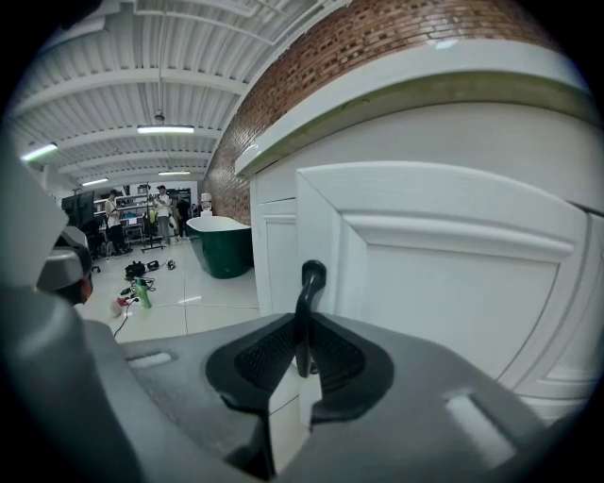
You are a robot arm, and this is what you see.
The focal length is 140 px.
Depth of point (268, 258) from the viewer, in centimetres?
38.8

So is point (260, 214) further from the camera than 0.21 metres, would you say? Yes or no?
Yes.

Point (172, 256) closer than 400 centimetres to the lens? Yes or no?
Yes.

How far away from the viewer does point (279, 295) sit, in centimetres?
37.3

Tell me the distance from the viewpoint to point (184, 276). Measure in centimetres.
133.2

